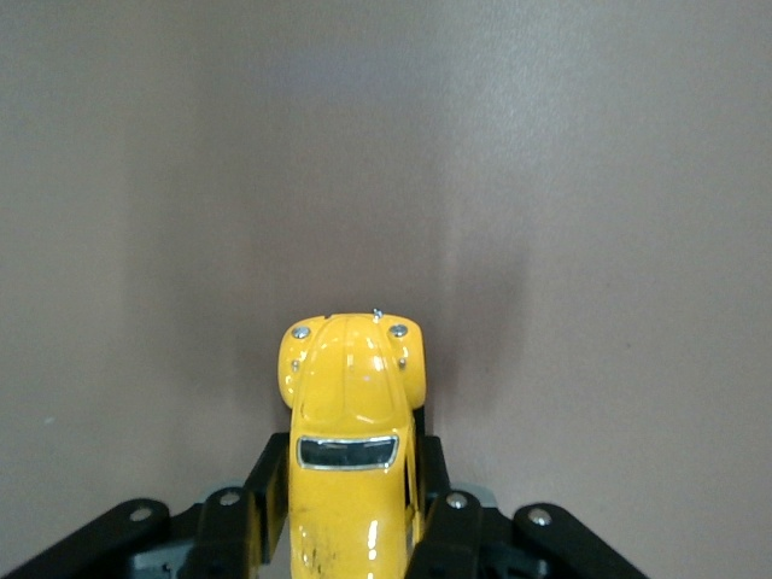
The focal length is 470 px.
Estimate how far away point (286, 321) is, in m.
0.168
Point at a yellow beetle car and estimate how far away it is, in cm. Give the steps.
Position in the image: (352, 374)
Opposite edges: (290, 444), (415, 444)
Size in pixels = 415 − 290 = 125 px
True size ≈ 3.6 cm
Distance from the camera = focal length × true size ÷ size in pixels = 470 × 3.6 ÷ 125 = 13.5 cm
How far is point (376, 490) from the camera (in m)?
0.126
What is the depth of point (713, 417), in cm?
16.3
